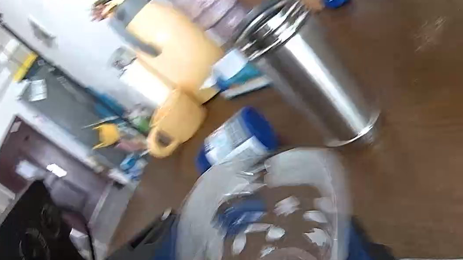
- Suppose the yellow mug at (175, 121) and the blue-lidded jar at (246, 137) were shifted, keeping their distances from the camera, so it looked straight through both. Which would be at the back, the blue-lidded jar at (246, 137) or the yellow mug at (175, 121)?
- the yellow mug
- If a background remover erased everything farther away than the nearer of the yellow mug at (175, 121) and the blue-lidded jar at (246, 137), would the yellow mug at (175, 121) survive?
- no
- Seen from the camera, does reaching the yellow mug at (175, 121) from its right put the hand between the blue-lidded jar at (246, 137) and the yellow mug at (175, 121)?
- yes
- From the camera's angle, does the yellow mug at (175, 121) head right if it's pushed at the blue-lidded jar at (246, 137)?
- yes
